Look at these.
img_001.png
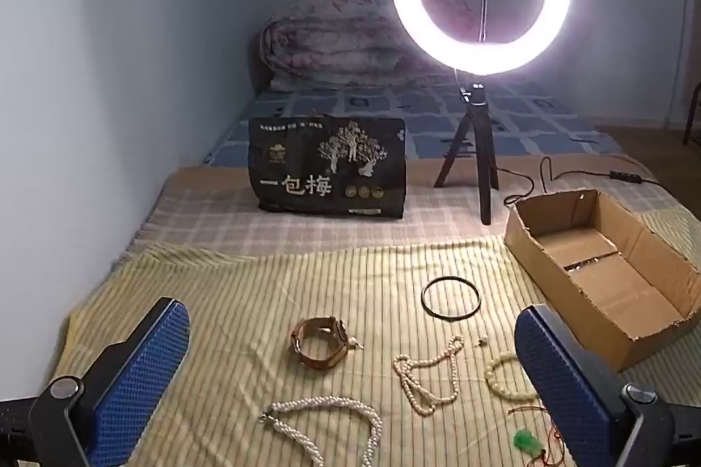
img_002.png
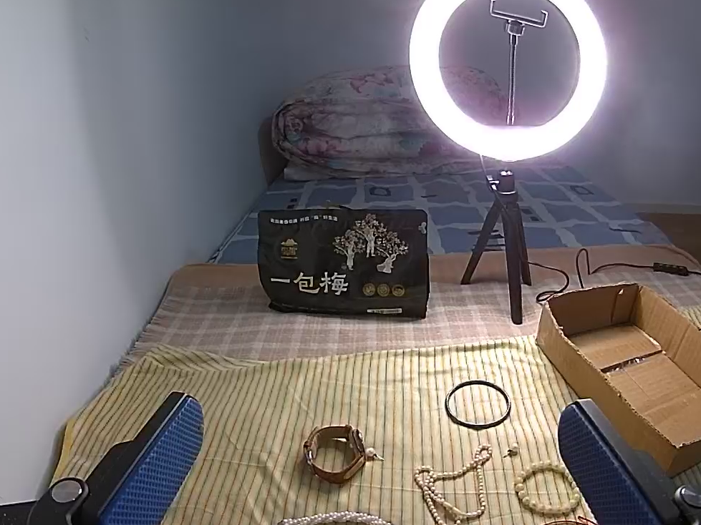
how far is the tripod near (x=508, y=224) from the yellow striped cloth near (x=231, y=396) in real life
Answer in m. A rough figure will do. 0.41 m
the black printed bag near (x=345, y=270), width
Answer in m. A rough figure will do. 0.15 m
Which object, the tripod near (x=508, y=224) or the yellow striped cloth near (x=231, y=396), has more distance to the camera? The tripod
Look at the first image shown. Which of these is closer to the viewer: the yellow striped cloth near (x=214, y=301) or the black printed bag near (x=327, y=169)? The yellow striped cloth
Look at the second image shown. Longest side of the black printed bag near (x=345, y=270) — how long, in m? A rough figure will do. 0.24 m
